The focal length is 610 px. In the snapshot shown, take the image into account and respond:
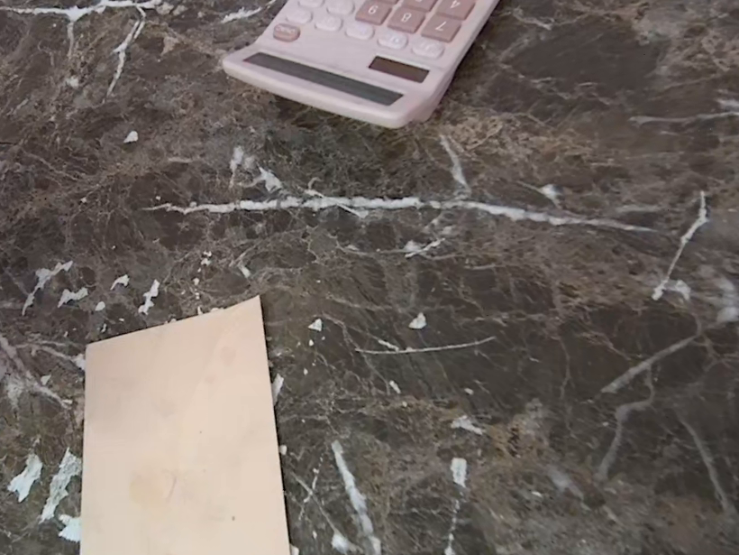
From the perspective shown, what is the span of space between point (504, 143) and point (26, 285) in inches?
11.78

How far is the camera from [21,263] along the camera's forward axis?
0.368 metres

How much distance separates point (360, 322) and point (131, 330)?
0.442ft

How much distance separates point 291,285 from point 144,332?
0.089m

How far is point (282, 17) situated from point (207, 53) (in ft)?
0.219

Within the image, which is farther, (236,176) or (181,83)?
(181,83)

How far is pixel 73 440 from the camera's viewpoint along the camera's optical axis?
0.315 meters

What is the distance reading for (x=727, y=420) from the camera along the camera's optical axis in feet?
0.897

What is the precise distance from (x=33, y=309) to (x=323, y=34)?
0.238m

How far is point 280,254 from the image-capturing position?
1.107 ft

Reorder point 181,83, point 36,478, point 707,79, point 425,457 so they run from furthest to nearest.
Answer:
1. point 181,83
2. point 707,79
3. point 36,478
4. point 425,457

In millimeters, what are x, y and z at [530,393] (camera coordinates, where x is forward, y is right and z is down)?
(289, 68, 49)

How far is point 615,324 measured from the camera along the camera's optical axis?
0.967 ft

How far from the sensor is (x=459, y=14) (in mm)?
351

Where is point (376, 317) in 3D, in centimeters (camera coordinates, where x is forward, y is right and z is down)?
(31.4, 0.0, 1.9)

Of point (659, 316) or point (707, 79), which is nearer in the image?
point (659, 316)

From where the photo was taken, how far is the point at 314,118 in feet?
1.211

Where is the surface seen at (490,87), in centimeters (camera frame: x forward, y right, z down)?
(35.4, 6.3, -9.8)

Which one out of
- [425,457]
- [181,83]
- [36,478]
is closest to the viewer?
[425,457]

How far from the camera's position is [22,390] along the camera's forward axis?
33.2 centimetres

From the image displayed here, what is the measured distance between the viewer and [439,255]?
321 mm

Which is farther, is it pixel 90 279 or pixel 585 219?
pixel 90 279

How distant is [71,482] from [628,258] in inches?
11.80
